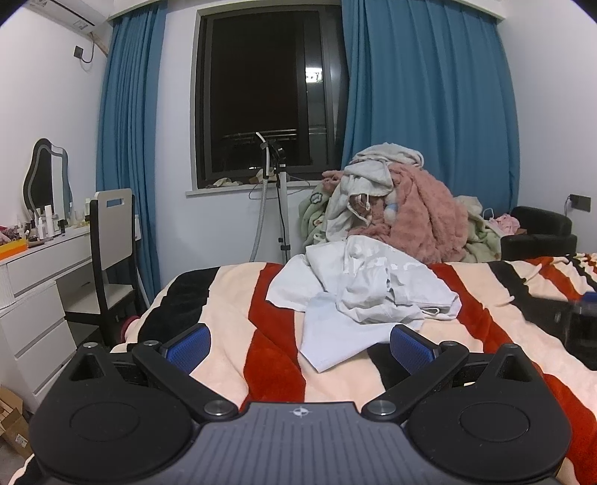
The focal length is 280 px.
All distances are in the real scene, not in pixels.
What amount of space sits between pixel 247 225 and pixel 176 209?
507 millimetres

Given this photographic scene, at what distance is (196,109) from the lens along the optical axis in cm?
157.9

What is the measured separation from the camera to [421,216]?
1106 mm

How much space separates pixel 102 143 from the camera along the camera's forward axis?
4.632 ft

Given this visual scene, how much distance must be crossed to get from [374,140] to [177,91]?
4.411 feet

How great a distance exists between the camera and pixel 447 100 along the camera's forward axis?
1.44 metres

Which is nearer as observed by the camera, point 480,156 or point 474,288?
point 474,288

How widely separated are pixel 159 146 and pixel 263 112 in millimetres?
736

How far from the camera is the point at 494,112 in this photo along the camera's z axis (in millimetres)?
1458

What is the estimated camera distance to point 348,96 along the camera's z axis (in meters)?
1.47

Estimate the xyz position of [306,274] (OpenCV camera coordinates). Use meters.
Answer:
(0.012, 0.031, 0.597)

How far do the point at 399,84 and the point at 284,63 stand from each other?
0.78m

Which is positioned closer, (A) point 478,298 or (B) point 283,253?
(A) point 478,298

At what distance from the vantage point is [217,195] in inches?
66.58

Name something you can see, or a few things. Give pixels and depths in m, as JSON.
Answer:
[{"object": "crumpled pale-blue cotton garment", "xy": [364, 295], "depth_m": 0.470}, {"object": "striped fleece bed", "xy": [231, 295], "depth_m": 0.547}]

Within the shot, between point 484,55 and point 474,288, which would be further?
point 484,55

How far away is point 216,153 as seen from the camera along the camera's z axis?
5.636 ft

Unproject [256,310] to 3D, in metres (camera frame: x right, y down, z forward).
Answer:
(-0.080, 0.092, 0.494)
